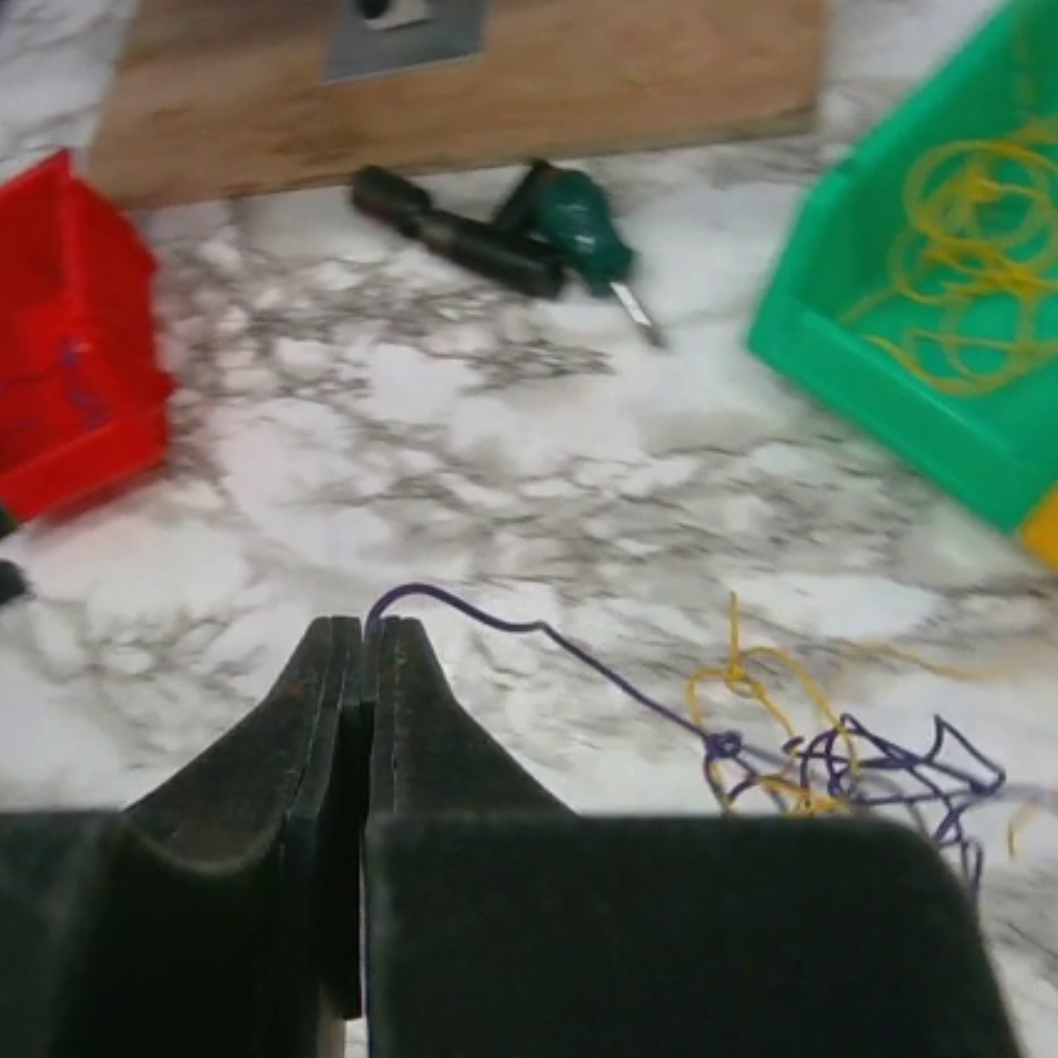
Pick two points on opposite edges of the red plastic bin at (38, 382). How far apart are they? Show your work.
True size: about 18.3 cm
Edges: (9, 184), (54, 506)
Size in the image = sqrt((54 - 9)^2 + (506 - 184)^2) = 325 px
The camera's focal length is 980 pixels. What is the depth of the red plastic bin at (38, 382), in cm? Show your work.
Distance = focal length * true size / size in the image = 980 * 18.3 / 325 = 55.2 cm
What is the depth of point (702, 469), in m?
0.405
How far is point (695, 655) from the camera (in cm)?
38.1
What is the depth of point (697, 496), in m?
0.402
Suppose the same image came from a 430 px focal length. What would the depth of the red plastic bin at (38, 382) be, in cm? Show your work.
Distance = focal length * true size / size in the image = 430 * 18.3 / 325 = 24.2 cm
